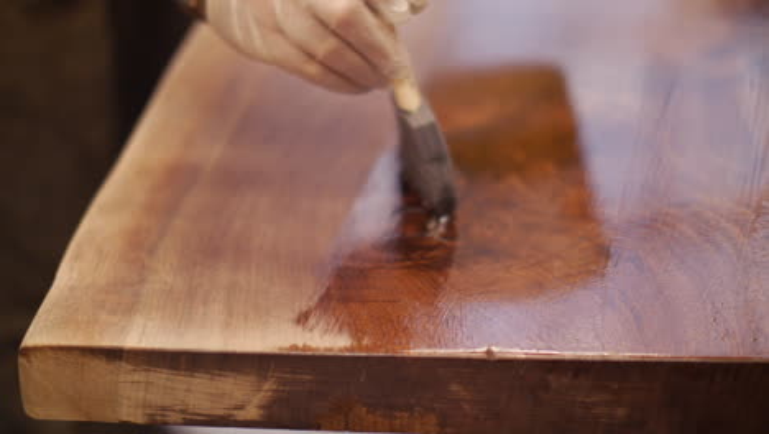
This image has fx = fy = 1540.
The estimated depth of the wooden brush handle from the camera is 41.2 inches.
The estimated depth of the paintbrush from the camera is 41.1 inches.
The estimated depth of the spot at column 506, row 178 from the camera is 43.6 inches.
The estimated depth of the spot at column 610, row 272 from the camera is 39.2 inches.
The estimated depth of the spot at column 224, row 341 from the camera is 37.6 inches.
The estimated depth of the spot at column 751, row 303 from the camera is 37.8 inches.
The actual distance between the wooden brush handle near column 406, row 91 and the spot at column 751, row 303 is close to 10.6 inches.
